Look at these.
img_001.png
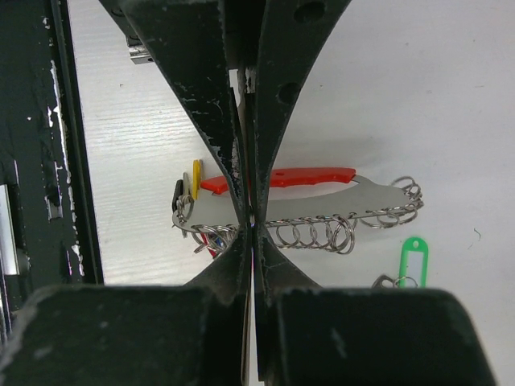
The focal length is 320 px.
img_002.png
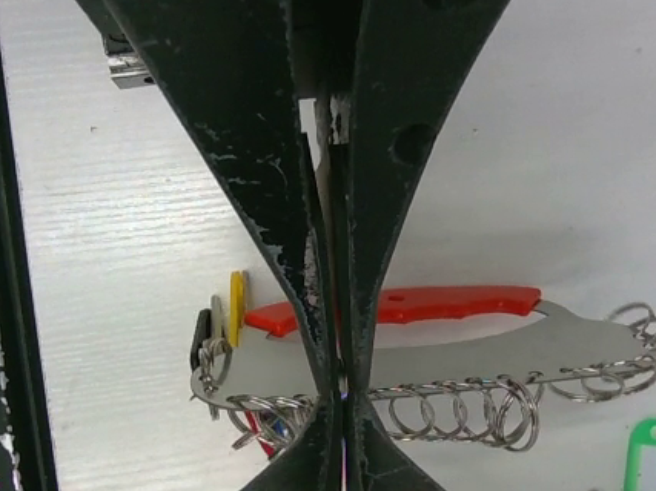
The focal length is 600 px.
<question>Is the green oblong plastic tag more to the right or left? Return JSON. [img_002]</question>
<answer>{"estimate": "right"}</answer>
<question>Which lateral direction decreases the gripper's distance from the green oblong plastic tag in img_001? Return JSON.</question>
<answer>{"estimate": "right"}</answer>
